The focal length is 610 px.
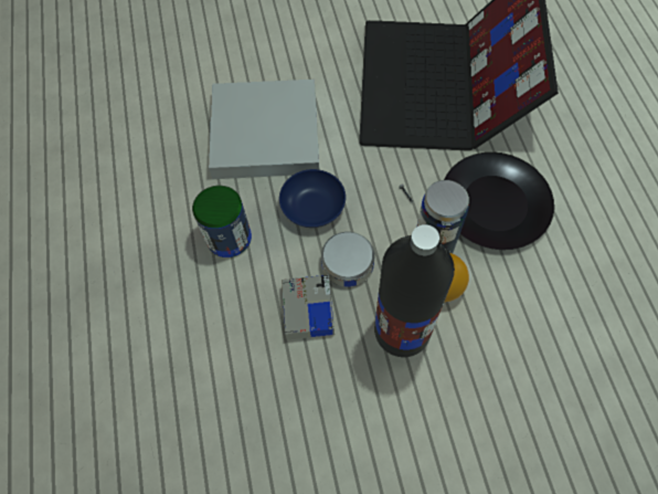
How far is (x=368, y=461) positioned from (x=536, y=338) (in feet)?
1.036

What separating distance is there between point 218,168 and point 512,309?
1.766 feet

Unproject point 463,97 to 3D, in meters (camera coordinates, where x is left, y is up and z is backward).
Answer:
(-0.250, 0.278, -1.116)

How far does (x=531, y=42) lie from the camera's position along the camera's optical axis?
1.004 metres

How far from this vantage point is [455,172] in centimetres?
104.1

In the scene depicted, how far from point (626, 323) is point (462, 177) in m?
0.355

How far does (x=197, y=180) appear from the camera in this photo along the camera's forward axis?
106.5cm

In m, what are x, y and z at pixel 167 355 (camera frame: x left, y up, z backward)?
(0.242, -0.162, -0.927)

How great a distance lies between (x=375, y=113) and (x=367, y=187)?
6.04 inches

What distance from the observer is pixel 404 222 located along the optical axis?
3.334 feet

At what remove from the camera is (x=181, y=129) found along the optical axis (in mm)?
1115

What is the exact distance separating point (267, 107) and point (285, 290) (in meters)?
0.351

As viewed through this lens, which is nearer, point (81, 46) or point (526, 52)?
point (526, 52)

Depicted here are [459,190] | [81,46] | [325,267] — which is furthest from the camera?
[81,46]

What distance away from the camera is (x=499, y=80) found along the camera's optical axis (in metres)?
1.051

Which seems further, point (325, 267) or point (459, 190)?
point (325, 267)

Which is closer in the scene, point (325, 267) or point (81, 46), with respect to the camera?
point (325, 267)

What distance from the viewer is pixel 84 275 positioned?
38.99 inches

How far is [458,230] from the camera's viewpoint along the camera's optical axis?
897 mm

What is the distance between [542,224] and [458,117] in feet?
0.835

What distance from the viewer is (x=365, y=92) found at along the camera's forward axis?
1128 mm

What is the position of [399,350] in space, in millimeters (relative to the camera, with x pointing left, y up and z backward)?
(-103, -152, -887)

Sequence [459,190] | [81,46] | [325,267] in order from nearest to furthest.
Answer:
[459,190] → [325,267] → [81,46]
